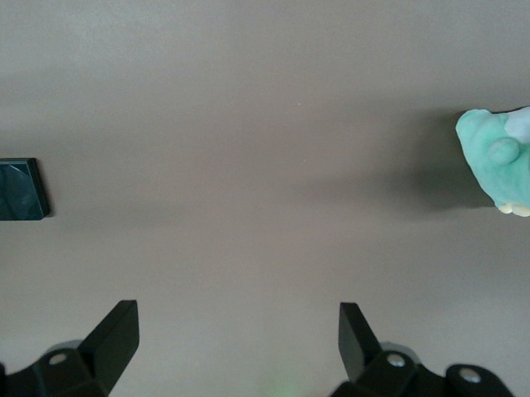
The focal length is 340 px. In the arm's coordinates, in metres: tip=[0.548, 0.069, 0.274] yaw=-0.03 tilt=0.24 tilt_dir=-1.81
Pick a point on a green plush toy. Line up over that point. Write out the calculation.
Green plush toy: at (503, 145)
Going straight down, the gripper lands at: (264, 157)
Offset right in the image ≈ 0.229 m
Offset up in the image ≈ 0.035 m
Image right, in the arm's axes = (cos(yaw), sin(yaw)) = (cos(-0.03), sin(-0.03)) = (1.000, -0.030)
Image up, in the arm's axes = (-sin(yaw), cos(yaw)) = (0.030, 1.000)
Move = offset right × image right + offset up × image up = 0.229 × (1.000, -0.030) + 0.035 × (0.030, 1.000) = (0.230, 0.028) m
New position = tip + move = (0.548, 0.069) + (0.230, 0.028) = (0.778, 0.097) m
Length of the move = √(0.230² + 0.028²) = 0.232 m
Lined up already (within 0.02 m)? 0.232 ≥ 0.02, so no
